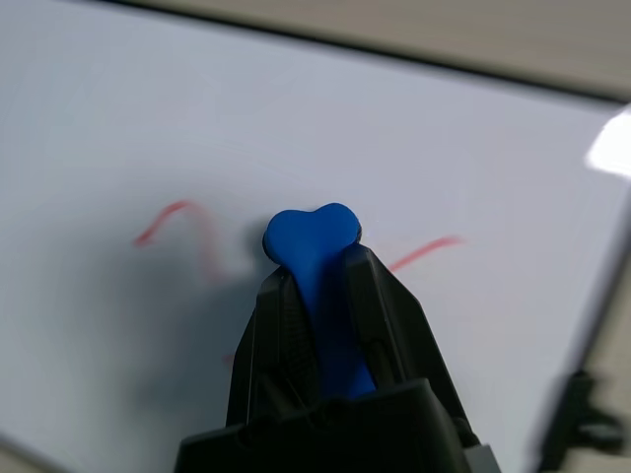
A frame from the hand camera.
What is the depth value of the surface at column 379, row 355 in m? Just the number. 0.086
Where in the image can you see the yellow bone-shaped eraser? no yellow bone-shaped eraser in this image
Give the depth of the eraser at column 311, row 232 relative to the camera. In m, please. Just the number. 0.126
